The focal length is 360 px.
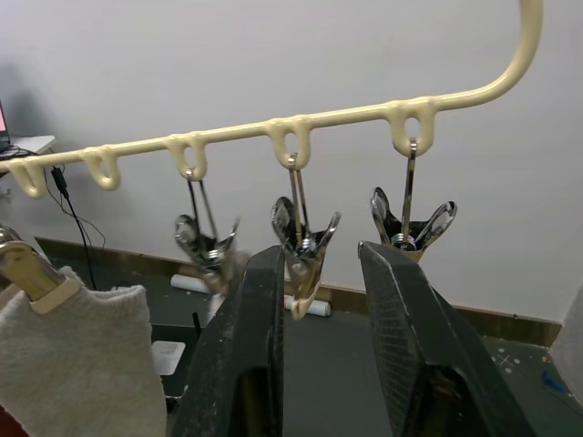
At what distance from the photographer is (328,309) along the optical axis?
3.864 ft

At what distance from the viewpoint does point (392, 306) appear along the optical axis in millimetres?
75

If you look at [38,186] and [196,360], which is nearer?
[196,360]

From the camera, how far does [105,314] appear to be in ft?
0.698

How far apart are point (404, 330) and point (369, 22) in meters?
0.771

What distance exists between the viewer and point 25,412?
0.648ft

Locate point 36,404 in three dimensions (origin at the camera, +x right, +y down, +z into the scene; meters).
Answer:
(-0.145, 0.107, 0.200)

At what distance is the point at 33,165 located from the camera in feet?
0.688

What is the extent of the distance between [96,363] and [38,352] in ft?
0.119

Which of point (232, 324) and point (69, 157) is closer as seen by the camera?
point (232, 324)

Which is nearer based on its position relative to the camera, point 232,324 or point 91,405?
point 232,324

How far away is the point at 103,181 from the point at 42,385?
0.120 m

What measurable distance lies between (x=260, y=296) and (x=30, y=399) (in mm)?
205

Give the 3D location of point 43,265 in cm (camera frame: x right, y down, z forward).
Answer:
(-12.9, 2.5, 18.3)

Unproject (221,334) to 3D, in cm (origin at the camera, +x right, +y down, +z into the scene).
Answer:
(-1.3, 2.2, 6.7)

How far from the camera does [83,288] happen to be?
0.657 feet

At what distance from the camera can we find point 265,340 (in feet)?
0.208

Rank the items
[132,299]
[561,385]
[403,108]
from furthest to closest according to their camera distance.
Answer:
[561,385] > [132,299] > [403,108]

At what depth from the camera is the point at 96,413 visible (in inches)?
9.00

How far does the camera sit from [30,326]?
186 mm

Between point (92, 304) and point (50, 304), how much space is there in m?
0.022

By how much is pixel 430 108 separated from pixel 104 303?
0.207 m

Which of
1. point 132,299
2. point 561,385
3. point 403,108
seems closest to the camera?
point 403,108
